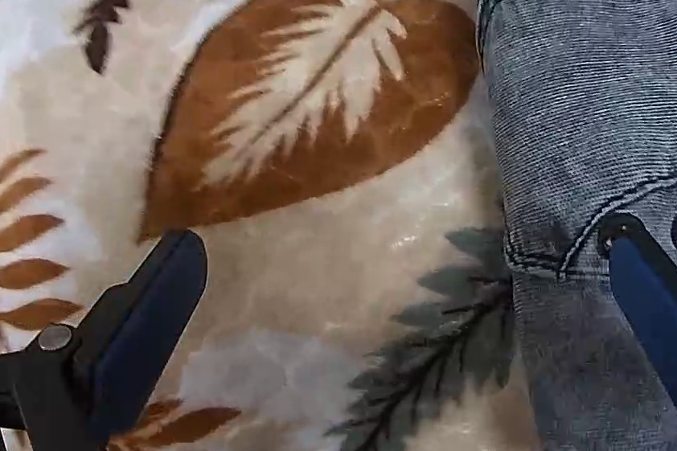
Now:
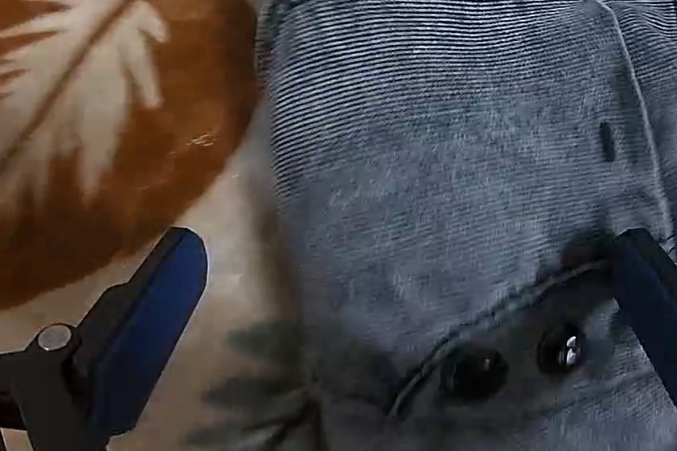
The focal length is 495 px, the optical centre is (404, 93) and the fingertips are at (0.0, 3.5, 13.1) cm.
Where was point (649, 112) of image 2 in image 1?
out of view
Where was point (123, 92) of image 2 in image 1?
[376, 68]
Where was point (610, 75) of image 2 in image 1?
out of view
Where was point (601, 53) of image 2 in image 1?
out of view
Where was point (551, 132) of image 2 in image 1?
out of view
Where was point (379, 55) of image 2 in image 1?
[557, 26]
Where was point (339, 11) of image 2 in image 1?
[529, 1]
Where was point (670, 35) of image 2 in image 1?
out of view
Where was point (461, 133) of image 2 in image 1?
[613, 75]
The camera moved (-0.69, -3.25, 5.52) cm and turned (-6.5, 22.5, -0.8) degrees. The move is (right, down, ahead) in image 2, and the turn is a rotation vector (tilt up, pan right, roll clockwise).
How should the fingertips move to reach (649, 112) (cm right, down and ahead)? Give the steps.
In image 1: out of view, so can't triangulate
Depth by eye ≈ 12.0 cm
Right of the camera ≈ 6.5 cm
Down from the camera ≈ 0.5 cm
Offset = (right, down, depth) - fingertips = (6.5, 0.5, 12.0) - (0.0, 3.5, 13.1) = (6.5, -3.0, -1.1) cm
Between the fingers? no
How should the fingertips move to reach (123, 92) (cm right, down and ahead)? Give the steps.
In image 1: (376, 68)
Lens distortion: significant, but it mostly cancels in the depth
Without the rotation = (376, 68) rotated by (6.5, -22.5, 0.8) degrees = (164, 3)
Shift in y = 3 - 92 = -89 px
Pixels from centre = 3 - 93 = -90 px
Depth = (focal length * move down - pixels from centre * move ahead) / shift = (495 * (-3.25) - (-90) * 5.52) / (-89) = (-1608.75 - (-496.8)) / (-89) = -1111.95 / (-89) = 12.5 cm
Right of the camera ≈ -8.0 cm
Down from the camera ≈ 0.0 cm
Offset = (right, down, depth) - fingertips = (-8.0, 0.0, 12.5) - (0.0, 3.5, 13.1) = (-8.0, -3.5, -0.6) cm
Between the fingers? no
